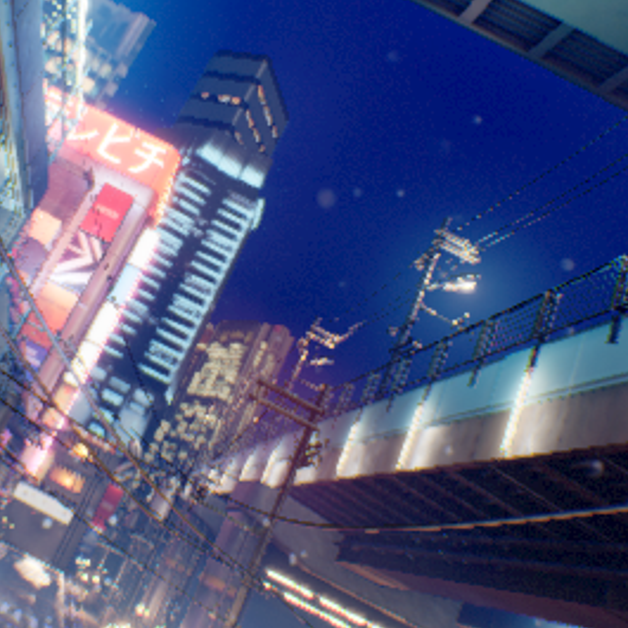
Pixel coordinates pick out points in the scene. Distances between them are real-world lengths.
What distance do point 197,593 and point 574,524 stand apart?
19080 millimetres

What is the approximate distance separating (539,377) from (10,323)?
82.2 feet

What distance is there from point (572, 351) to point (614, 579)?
521 centimetres

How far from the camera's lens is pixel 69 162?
54.4 meters

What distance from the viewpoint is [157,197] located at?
59252 mm

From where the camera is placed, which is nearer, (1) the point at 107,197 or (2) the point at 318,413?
(2) the point at 318,413

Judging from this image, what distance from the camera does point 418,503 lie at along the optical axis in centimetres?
2442

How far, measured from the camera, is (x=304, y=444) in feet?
61.7

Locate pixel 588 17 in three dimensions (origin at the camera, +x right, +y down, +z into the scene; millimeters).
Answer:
(7706, -8748, 23115)

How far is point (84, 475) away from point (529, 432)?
6690cm

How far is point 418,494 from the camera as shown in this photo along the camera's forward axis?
22530mm

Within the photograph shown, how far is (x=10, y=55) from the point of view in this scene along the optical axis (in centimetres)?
1376

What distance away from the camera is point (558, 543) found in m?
19.4

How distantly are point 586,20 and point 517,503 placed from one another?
13.9 m

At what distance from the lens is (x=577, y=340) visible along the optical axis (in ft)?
52.4

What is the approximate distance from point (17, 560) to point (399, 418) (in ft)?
154

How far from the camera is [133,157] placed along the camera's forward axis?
191 feet

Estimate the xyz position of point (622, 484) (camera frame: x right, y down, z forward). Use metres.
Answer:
(5.44, 3.01, 15.74)

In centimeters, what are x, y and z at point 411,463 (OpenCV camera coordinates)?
(222, 367, 2067)
